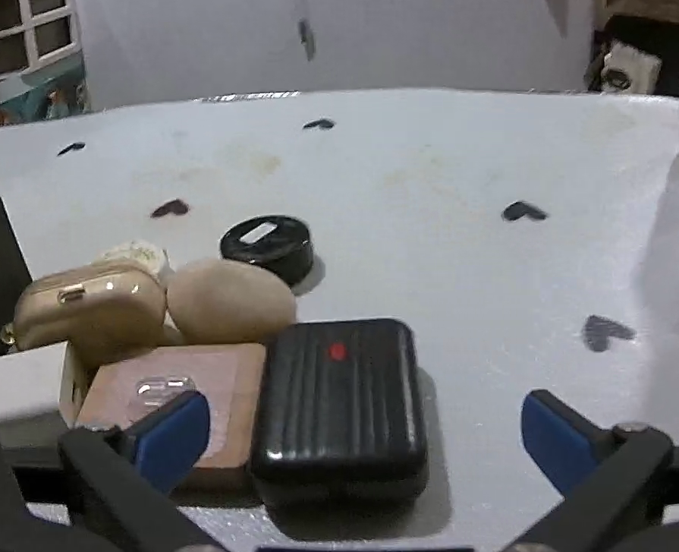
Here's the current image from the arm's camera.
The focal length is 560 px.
Q: Give the depth of the ribbed black case at (340, 407) relative to the camera.
A: roughly 18.7 cm
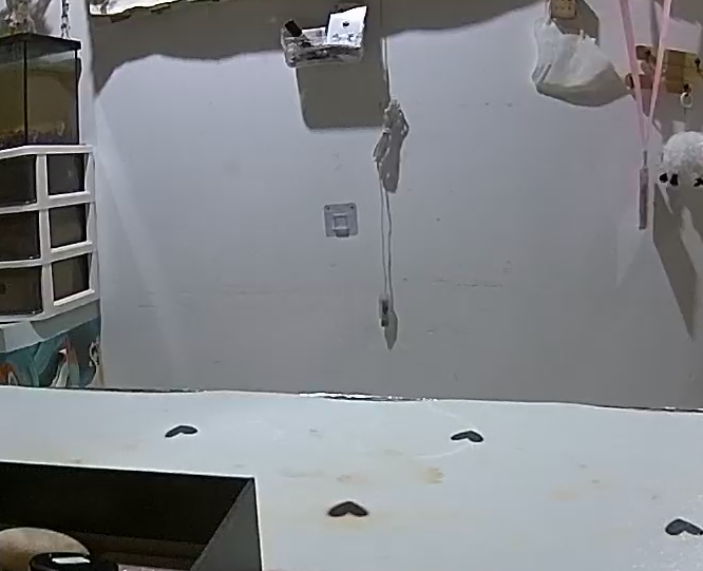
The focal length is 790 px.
Q: Give the depth of the spot at pixel (287, 548) relative to the camera.
A: roughly 47.1 cm
